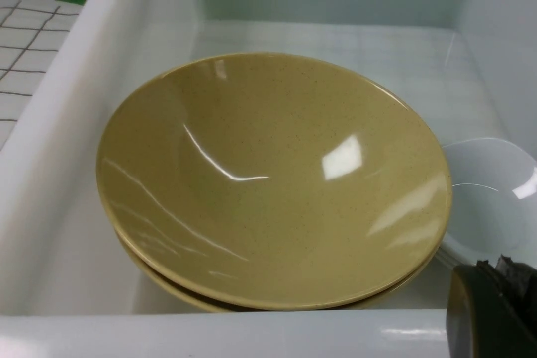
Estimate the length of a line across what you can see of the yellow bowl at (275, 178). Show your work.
Real size ≈ 20.7 cm
Edges: (97, 172), (451, 190)
Apparent size = √((451 − 97)² + (190 − 172)²) = 354 px
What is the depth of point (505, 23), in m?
0.49
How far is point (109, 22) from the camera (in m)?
0.32
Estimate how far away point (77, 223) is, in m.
0.26
